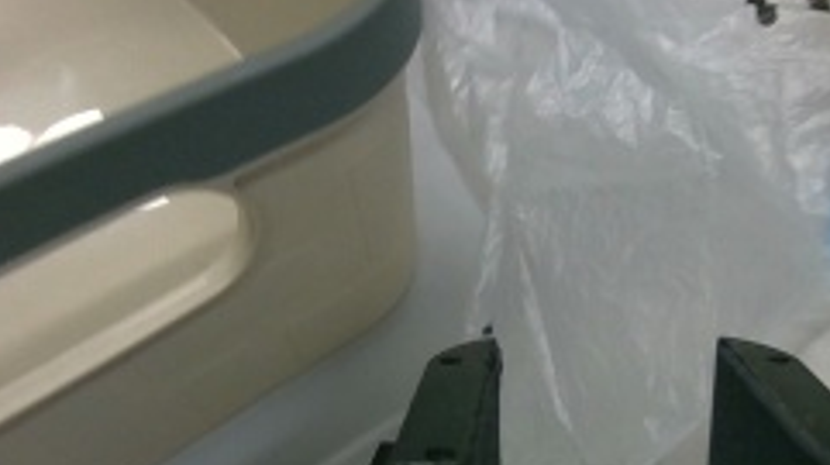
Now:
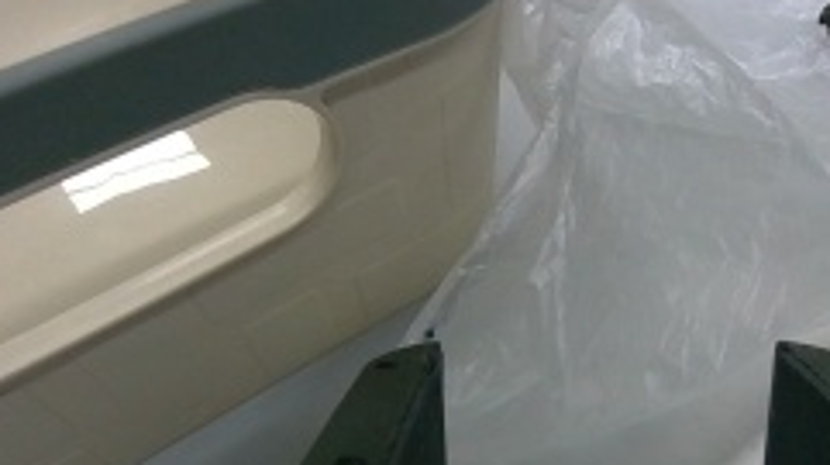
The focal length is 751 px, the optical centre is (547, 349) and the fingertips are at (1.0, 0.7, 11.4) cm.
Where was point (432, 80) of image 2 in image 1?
[337, 159]
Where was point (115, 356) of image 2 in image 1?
[58, 421]
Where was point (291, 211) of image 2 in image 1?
[213, 282]
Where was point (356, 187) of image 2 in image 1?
[275, 255]
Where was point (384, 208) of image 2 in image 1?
[305, 268]
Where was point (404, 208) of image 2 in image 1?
[325, 266]
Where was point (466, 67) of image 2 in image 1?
[369, 144]
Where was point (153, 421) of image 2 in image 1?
out of view
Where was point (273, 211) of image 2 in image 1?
[197, 282]
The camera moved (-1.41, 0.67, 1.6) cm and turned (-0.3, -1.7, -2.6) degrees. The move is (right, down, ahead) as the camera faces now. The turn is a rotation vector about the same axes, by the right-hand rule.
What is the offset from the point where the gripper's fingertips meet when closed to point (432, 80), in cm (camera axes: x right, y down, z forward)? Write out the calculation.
Same point in image 1: (337, 159)
Lens distortion: small
With the camera's turn undone = (337, 159) rotated by (0.3, 1.7, 2.6) degrees = (369, 148)
Parallax in y = 148 - 80 = 68 px
Pixels from centre = 148 - 349 = -201 px
Depth = (focal length * move down - pixels from centre * move ahead) / parallax = (751 * 0.67 - (-201) * 1.6) / 68 = (503.17 - (-321.6)) / 68 = 824.77 / 68 = 12.1 cm
Right of the camera = (x - centre x) * depth / focal length = (432 - 547) * 12.1 / 751 = -1.9 cm
Down from the camera = (y - centre y) * depth / focal length = (80 - 349) * 12.1 / 751 = -4.3 cm
Offset = (right, down, depth) - fingertips = (-1.9, -4.3, 12.1) - (1.0, 0.7, 11.4) = (-2.9, -5.0, 0.7) cm
Is that point where the fingertips would close? no
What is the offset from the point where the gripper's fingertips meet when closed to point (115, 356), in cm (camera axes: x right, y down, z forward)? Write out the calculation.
Same point in image 1: (58, 421)
Lens distortion: small
With the camera's turn undone = (58, 421) rotated by (0.3, 1.7, 2.6) degrees = (87, 394)
Parallax in y = 394 - 356 = 38 px
Pixels from centre = 394 - 349 = 45 px
Depth = (focal length * move down - pixels from centre * move ahead) / parallax = (751 * 0.67 - 45 * 1.6) / 38 = (503.17 - 72) / 38 = 431.17 / 38 = 11.3 cm
Right of the camera = (x - centre x) * depth / focal length = (115 - 547) * 11.3 / 751 = -6.5 cm
Down from the camera = (y - centre y) * depth / focal length = (356 - 349) * 11.3 / 751 = 0.1 cm
Offset = (right, down, depth) - fingertips = (-6.5, 0.1, 11.3) - (1.0, 0.7, 11.4) = (-7.5, -0.6, -0.1) cm
Is that point where the fingertips would close? no
